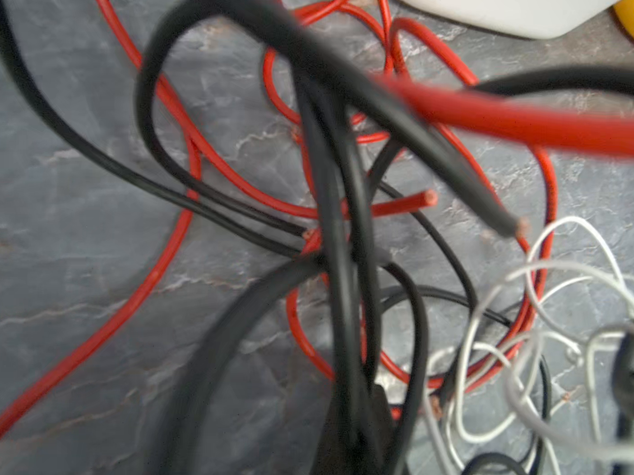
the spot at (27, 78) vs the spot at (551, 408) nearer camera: spot at (27, 78)
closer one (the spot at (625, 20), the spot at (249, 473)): spot at (249, 473)
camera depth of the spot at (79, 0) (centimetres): 9.8
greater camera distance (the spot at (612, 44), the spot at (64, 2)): spot at (612, 44)
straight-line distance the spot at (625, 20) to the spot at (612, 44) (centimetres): 1.5
